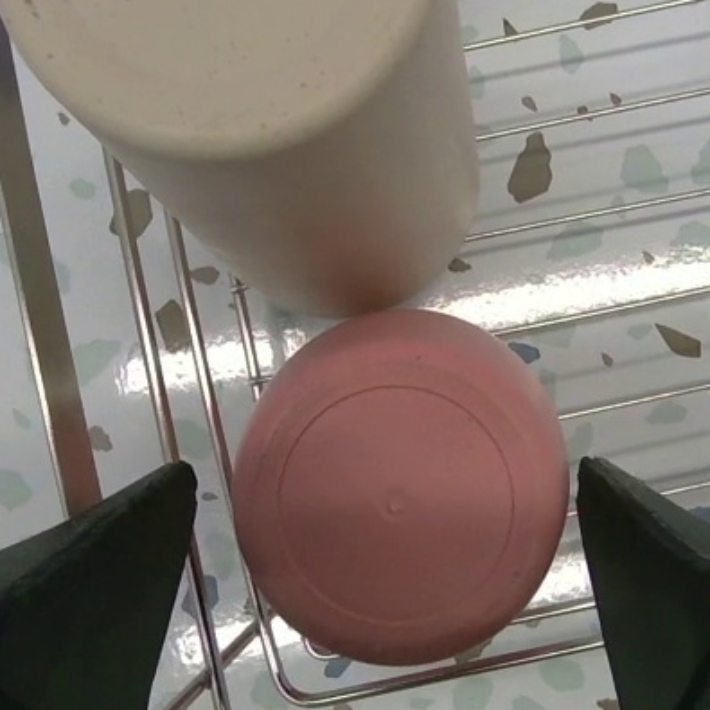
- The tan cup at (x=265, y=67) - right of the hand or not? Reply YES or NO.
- NO
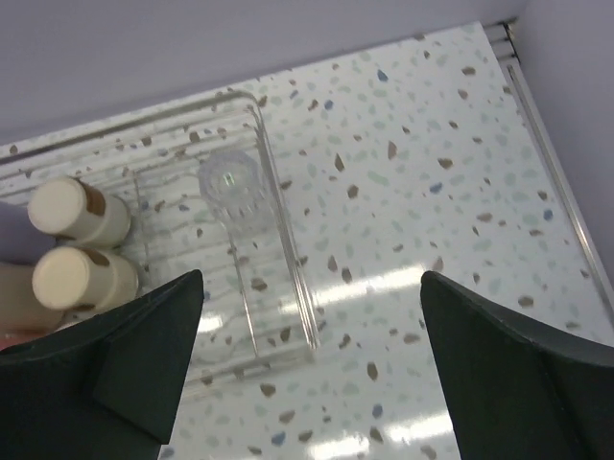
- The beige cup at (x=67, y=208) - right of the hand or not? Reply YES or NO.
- NO
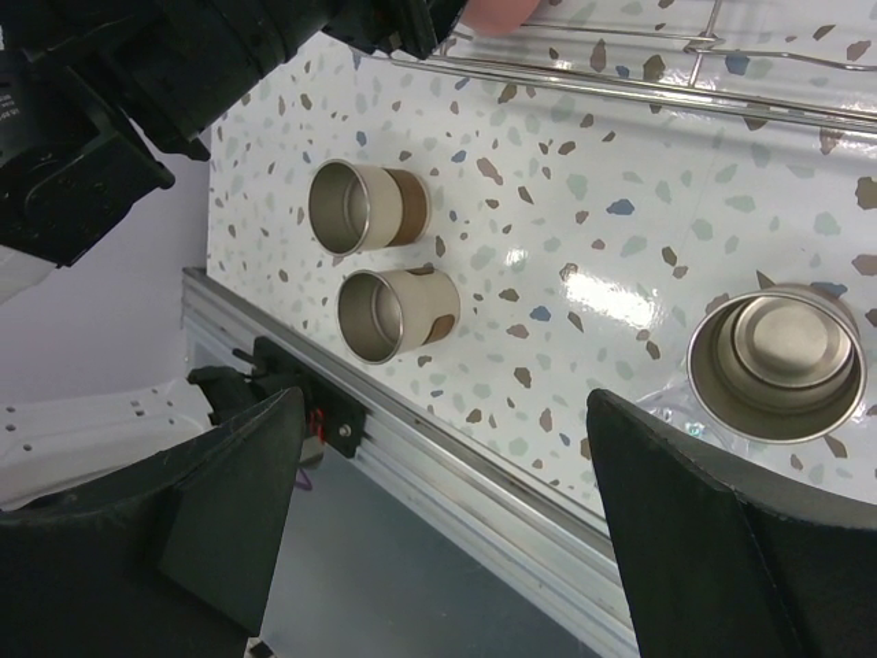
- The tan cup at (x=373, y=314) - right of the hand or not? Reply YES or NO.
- NO
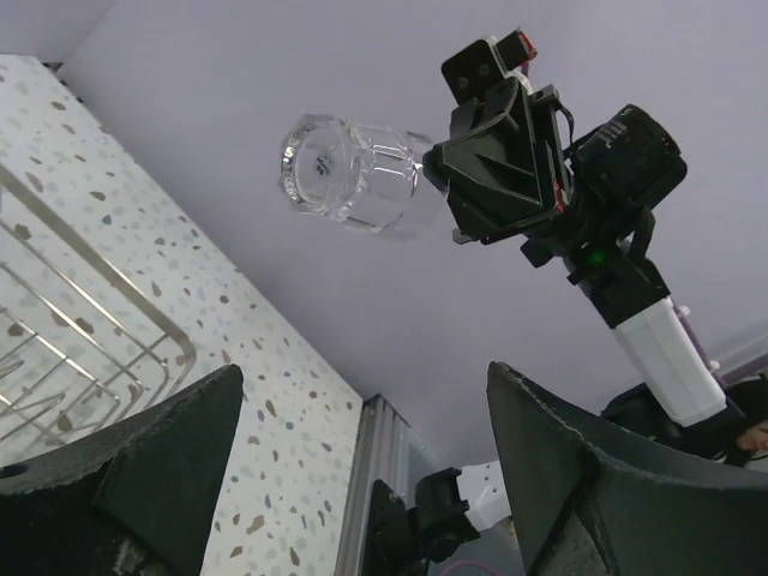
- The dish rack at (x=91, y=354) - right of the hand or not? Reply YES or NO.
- NO
